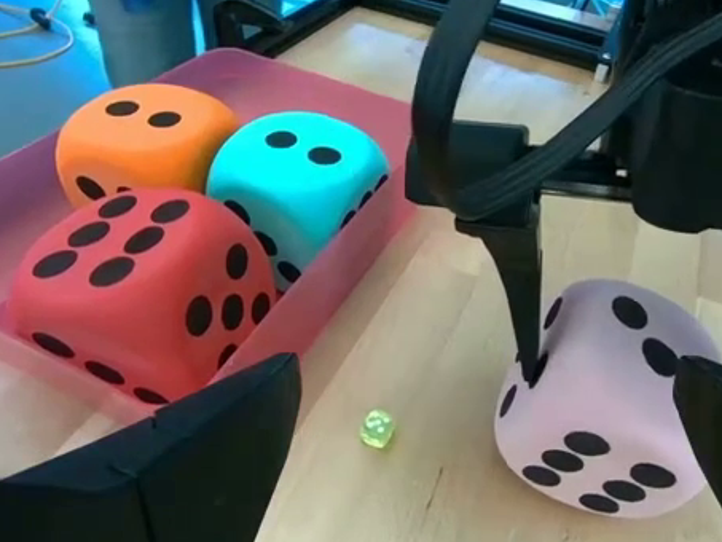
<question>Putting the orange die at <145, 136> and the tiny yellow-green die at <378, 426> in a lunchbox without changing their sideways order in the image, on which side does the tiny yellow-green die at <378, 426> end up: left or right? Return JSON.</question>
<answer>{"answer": "right"}</answer>
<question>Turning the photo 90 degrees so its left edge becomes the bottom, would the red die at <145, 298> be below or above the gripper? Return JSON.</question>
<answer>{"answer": "below"}</answer>
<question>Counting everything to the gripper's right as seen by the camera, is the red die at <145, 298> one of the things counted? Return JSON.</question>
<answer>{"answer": "no"}</answer>
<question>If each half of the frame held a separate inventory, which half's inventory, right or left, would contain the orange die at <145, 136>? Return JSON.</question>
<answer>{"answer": "left"}</answer>
